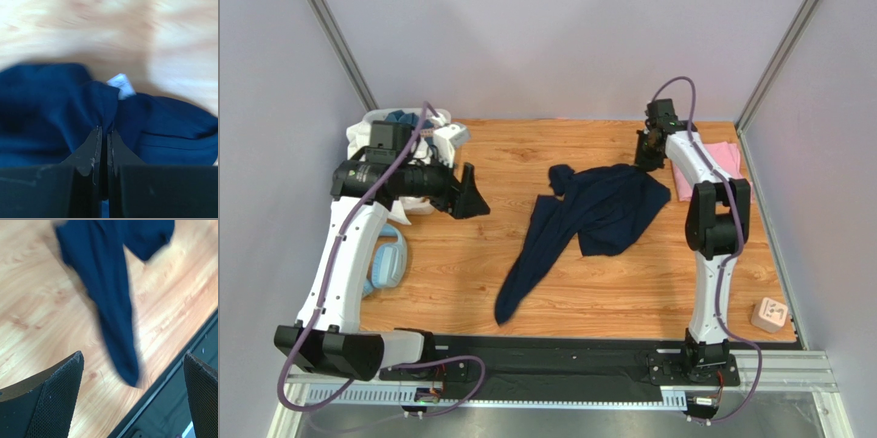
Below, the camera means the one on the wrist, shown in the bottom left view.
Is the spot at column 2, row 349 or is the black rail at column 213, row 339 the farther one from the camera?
Probably the black rail at column 213, row 339.
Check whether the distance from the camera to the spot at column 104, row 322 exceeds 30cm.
yes
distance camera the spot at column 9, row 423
Roughly 6.5cm.
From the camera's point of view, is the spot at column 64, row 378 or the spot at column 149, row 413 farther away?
The spot at column 149, row 413 is the farther one.
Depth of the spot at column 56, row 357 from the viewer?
Roughly 41.2cm.
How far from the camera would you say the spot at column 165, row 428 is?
Roughly 46.5cm.
